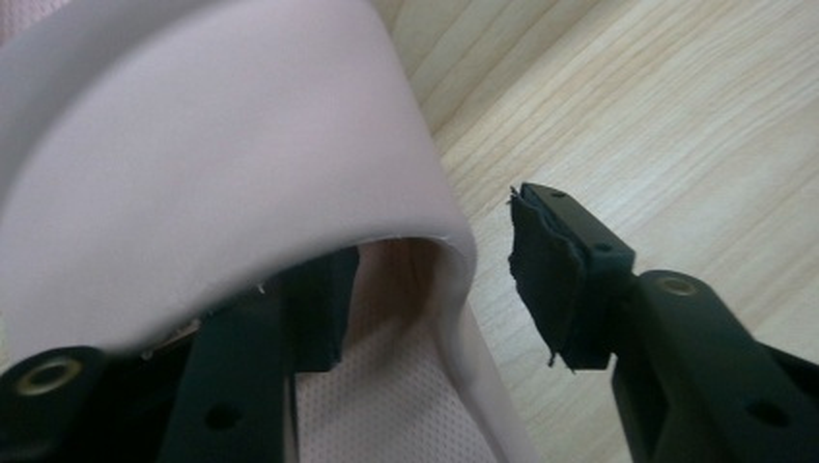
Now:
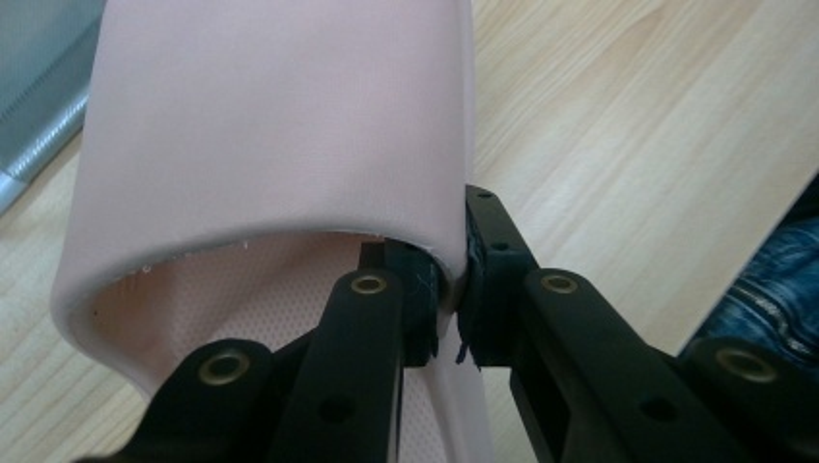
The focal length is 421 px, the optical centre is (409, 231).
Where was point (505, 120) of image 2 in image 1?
[703, 144]
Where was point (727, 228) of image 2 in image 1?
out of view
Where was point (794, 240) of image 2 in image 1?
out of view
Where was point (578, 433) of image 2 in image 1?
on the gripper
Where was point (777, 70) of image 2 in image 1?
out of view
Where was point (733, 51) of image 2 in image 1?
out of view
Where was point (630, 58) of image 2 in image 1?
out of view
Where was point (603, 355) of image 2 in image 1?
on the gripper
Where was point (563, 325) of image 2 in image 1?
on the gripper
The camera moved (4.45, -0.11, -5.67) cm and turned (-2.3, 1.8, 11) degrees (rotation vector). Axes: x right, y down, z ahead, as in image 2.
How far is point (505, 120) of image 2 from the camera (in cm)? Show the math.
In image 1: (703, 144)
Lens distortion: small
Without the rotation = (703, 144) rotated by (2.3, -1.8, -11) degrees = (664, 75)
Disparity in x = 664 - 505 = 159 px
Pixels from centre = 664 - 409 = 255 px
Depth = (focal length * move right - pixels from centre * move ahead) / disparity = (421 * 4.45 - 255 * (-5.67)) / 159 = (1873.45 - (-1445.85)) / 159 = 3319.3 / 159 = 20.9 cm
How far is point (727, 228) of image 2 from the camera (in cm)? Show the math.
In image 1: out of view, so can't triangulate
Depth by eye: about 21.7 cm
